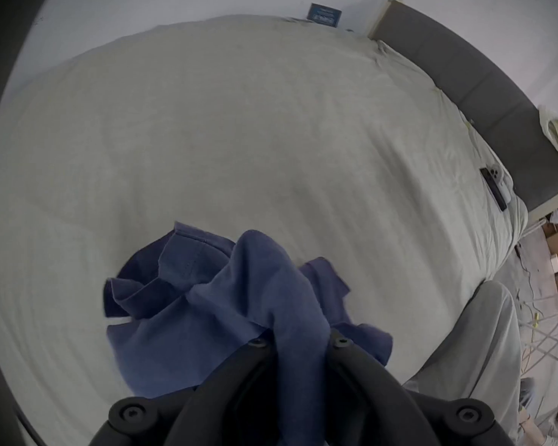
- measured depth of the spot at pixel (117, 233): 19.4 cm
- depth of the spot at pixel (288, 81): 37.3 cm
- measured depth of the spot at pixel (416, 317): 23.4 cm
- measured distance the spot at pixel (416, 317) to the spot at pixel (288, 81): 47.0 cm
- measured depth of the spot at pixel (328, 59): 47.9 cm
